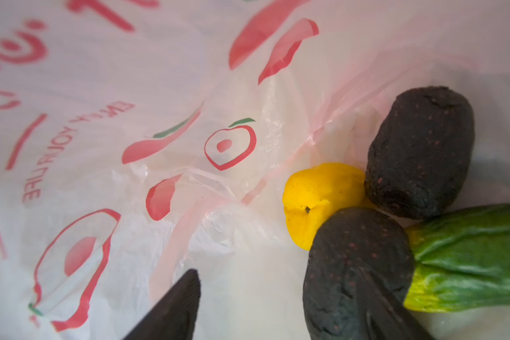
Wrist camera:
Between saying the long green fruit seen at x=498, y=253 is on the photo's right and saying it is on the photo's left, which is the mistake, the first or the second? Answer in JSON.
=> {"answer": "the second"}
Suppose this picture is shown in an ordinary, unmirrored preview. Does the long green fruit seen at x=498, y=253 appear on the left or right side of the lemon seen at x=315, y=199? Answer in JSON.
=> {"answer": "right"}
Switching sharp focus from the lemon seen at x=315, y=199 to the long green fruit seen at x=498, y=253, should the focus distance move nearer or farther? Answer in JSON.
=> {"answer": "nearer"}
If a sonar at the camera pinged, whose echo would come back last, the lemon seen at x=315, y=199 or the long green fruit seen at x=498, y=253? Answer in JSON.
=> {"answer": "the lemon"}
